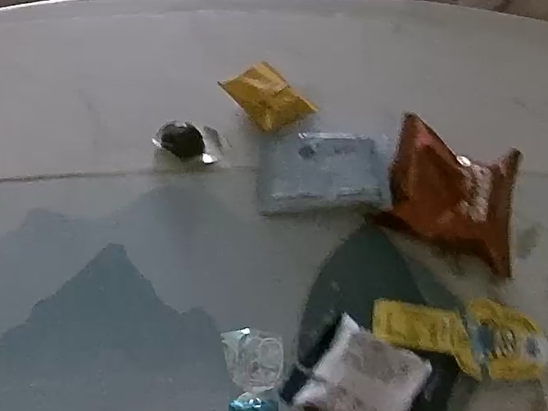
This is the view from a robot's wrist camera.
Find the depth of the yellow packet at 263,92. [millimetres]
approx. 406 millimetres
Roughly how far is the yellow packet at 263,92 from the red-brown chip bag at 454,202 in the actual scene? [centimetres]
approx. 14.9 centimetres
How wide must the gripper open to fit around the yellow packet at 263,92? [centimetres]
approx. 4.9 centimetres
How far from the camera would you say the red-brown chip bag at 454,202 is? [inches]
approx. 14.5 inches
